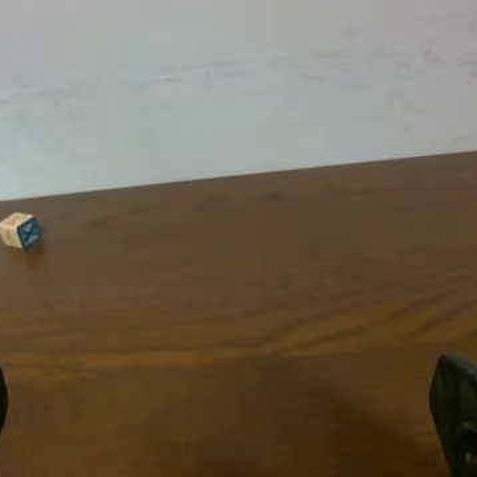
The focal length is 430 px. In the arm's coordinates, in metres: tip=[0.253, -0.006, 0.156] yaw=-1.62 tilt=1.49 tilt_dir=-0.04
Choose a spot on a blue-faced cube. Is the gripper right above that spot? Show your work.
Blue-faced cube: pixel (20, 231)
Spot straight below the gripper: below the picture
Offset right in the picture ≈ -0.233 m
Offset up in the picture ≈ 0.362 m
Picture right, in the arm's axes = (cos(yaw), sin(yaw)) = (cos(-1.62), sin(-1.62)) = (-0.049, -0.999)
Picture up, in the arm's axes = (-sin(yaw), cos(yaw)) = (0.999, -0.049)
Move = offset right × picture right + offset up × picture up = -0.233 × (-0.049, -0.999) + 0.362 × (0.999, -0.049) = (0.373, 0.215) m
Goal = tip + move = (0.253, -0.006) + (0.373, 0.215) = (0.626, 0.209) m
Length of the move = √(0.373² + 0.215²) = 0.431 m
Lined up (within 0.02 m)? 0.431 ≥ 0.02, so no
